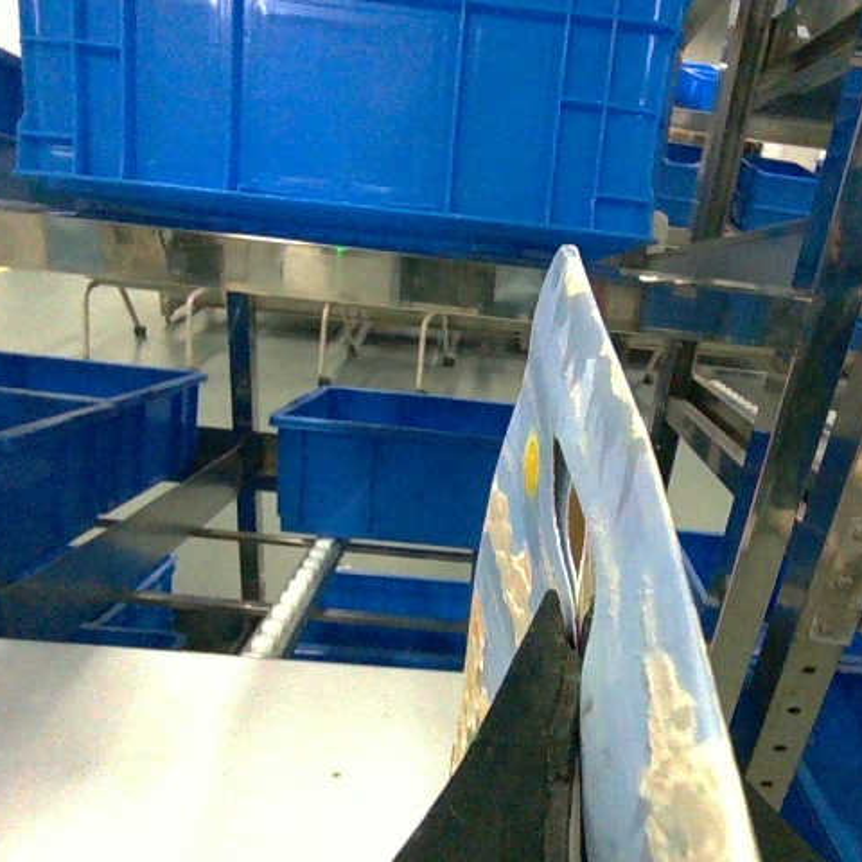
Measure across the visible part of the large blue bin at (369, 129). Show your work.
True size: about 39.7 cm
Edge pixels: (20, 129), (663, 129)
Size in the image = 663 - 20 = 643 px
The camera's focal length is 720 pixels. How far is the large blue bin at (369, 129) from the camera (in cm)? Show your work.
Depth = focal length * true size / size in the image = 720 * 39.7 / 643 = 44.5 cm
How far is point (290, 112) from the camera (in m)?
0.43
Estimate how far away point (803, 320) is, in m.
0.49
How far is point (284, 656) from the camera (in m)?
0.73
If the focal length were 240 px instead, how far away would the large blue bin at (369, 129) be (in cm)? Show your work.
Depth = focal length * true size / size in the image = 240 * 39.7 / 643 = 14.8 cm
